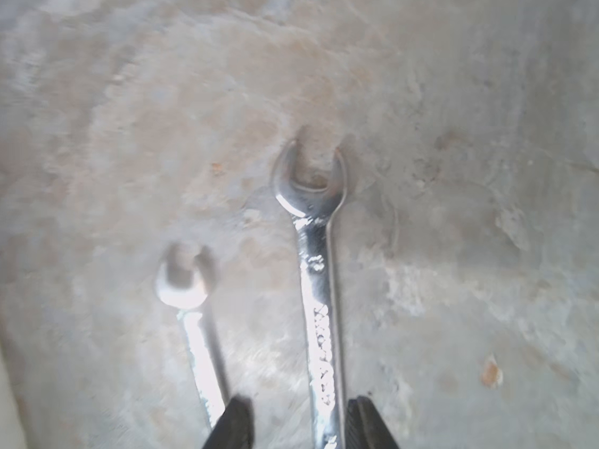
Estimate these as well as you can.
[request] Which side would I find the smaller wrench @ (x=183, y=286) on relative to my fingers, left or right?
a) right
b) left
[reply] b)
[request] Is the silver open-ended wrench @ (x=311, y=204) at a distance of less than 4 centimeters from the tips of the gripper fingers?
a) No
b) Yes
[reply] a)
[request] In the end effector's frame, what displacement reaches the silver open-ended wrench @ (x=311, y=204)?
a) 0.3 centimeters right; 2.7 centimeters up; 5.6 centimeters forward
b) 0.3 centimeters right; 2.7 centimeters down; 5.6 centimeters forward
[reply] a)
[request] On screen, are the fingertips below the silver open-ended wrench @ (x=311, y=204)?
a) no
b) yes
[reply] b)
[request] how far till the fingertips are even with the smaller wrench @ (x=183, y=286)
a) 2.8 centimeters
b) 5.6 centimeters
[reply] b)
